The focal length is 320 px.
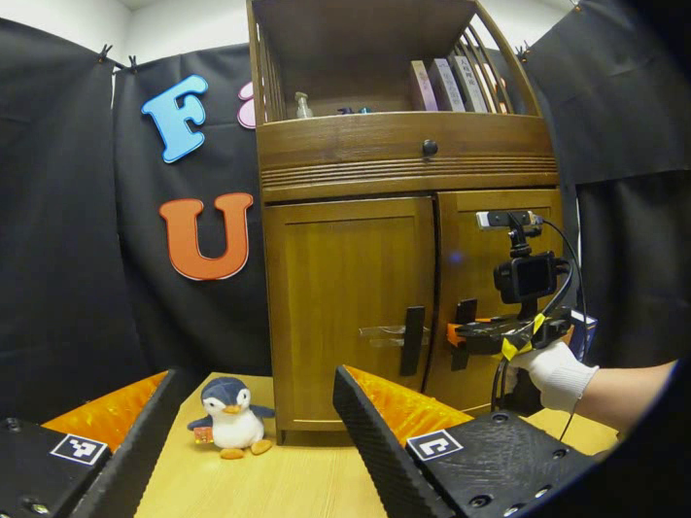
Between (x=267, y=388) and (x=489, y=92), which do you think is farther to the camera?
(x=267, y=388)

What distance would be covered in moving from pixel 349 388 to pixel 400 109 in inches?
35.26

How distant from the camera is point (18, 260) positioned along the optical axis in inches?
16.56

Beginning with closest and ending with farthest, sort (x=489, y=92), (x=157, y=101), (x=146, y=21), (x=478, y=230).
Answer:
1. (x=478, y=230)
2. (x=489, y=92)
3. (x=157, y=101)
4. (x=146, y=21)

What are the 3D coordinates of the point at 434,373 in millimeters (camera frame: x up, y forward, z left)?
(-233, 519, -173)

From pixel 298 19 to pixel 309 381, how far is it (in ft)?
2.88

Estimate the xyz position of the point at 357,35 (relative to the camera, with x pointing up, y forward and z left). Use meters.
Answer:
(0.637, 0.609, -0.080)

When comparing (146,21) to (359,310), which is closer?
(359,310)

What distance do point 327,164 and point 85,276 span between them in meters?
0.73

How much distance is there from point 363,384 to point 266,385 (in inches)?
32.83

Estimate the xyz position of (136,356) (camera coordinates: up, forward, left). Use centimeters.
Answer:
(-37.3, 77.8, 63.3)

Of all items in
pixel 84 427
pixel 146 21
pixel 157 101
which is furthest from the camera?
pixel 146 21

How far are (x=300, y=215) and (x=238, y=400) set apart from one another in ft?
1.31

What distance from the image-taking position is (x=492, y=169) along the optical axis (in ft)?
1.50

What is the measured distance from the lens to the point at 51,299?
0.51 metres

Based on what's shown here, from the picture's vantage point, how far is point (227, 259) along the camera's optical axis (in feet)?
2.92

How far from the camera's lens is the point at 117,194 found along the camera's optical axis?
780mm

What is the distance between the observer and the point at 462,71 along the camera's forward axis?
24.79 inches

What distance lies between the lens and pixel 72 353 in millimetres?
550

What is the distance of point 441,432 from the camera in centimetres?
8.5

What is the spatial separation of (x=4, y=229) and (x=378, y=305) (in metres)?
0.83

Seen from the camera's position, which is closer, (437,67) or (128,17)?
(437,67)

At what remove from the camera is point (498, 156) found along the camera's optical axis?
45.7cm
